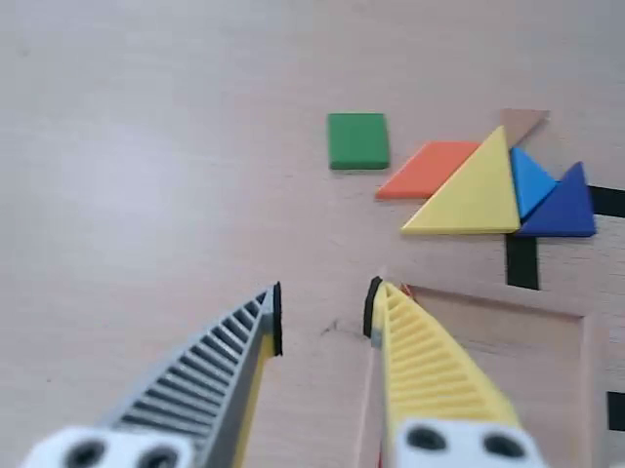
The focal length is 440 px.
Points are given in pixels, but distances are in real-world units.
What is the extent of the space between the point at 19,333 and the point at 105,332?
1.67 inches

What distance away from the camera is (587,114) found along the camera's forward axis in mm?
285

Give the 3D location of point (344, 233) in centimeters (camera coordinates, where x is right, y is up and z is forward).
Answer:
(2.4, -0.3, 24.7)

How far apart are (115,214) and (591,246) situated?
0.268m

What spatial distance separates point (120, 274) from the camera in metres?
0.233

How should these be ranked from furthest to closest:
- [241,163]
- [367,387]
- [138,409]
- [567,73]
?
[567,73] → [241,163] → [367,387] → [138,409]

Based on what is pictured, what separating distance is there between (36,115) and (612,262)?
1.130ft

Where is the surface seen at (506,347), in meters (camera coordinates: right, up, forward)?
(0.106, -0.062, 0.231)

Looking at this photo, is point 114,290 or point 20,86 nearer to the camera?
point 114,290

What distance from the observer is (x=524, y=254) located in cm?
24.8

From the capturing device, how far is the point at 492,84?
0.945 feet

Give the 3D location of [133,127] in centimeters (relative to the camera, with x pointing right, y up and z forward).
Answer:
(-10.0, 6.0, 26.4)

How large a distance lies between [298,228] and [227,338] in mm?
146

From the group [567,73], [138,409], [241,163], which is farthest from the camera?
[567,73]

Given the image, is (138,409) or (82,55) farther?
(82,55)

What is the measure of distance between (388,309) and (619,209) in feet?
0.735

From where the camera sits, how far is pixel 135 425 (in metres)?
0.078

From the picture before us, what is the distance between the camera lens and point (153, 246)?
0.239 m

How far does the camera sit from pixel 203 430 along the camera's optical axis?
0.078 metres

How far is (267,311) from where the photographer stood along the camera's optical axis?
0.113 m

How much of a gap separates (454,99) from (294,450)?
22.4 cm

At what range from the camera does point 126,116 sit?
0.266 meters
